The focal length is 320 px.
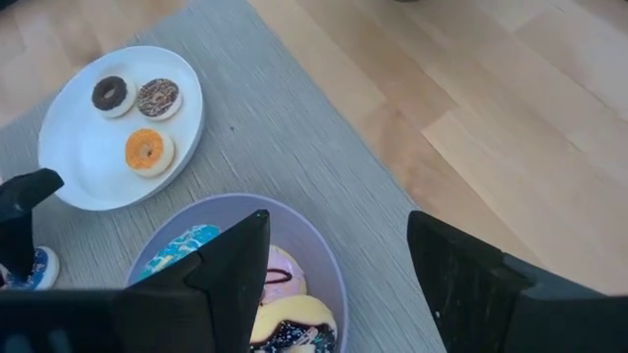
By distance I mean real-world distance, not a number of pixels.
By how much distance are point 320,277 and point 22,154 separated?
0.398m

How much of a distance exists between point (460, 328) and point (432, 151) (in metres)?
0.245

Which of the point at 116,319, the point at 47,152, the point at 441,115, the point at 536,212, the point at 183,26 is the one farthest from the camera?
the point at 183,26

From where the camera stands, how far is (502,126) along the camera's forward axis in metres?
0.297

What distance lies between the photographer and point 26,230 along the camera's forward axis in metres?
0.308

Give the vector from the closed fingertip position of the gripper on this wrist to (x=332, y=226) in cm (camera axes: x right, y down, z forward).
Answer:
(0.6, 2.7, 18.5)

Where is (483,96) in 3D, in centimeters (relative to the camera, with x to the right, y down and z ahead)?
(16.5, -7.9, 31.0)

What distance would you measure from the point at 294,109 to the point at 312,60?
0.209 feet

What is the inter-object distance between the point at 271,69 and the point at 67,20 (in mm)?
331

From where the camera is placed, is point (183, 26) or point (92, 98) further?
point (183, 26)

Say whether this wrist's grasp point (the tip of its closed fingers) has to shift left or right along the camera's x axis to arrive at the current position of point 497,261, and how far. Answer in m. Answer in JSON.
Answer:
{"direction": "right", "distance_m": 0.030}

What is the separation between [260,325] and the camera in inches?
8.21

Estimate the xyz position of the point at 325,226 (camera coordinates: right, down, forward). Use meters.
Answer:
(0.010, 0.045, 0.296)

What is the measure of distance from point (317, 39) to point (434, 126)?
0.547 feet

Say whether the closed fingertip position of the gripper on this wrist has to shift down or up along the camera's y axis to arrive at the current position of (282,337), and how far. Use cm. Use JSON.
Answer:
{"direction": "down", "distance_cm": 8.7}

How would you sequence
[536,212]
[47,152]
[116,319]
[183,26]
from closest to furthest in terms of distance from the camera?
1. [116,319]
2. [536,212]
3. [47,152]
4. [183,26]

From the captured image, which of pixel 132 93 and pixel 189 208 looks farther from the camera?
pixel 132 93

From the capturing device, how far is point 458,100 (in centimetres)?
31.3

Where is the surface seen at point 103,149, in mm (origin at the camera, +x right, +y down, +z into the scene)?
(-243, -32, 364)

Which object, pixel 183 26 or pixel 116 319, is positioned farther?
pixel 183 26

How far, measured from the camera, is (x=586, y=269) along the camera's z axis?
24.8 centimetres

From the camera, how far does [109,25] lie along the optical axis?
0.432m

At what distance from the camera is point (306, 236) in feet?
0.913

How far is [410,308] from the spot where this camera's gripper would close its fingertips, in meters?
0.190

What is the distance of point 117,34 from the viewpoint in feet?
1.390

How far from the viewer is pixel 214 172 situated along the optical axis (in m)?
0.333

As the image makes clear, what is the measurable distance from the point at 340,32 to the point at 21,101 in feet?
1.392
